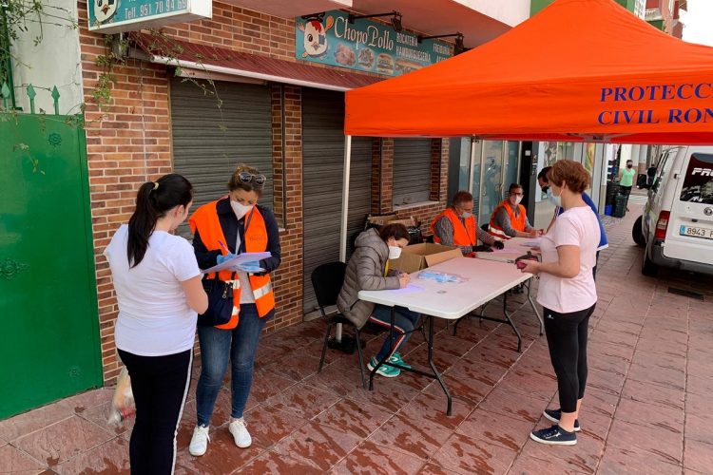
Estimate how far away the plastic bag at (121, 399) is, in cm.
296.5
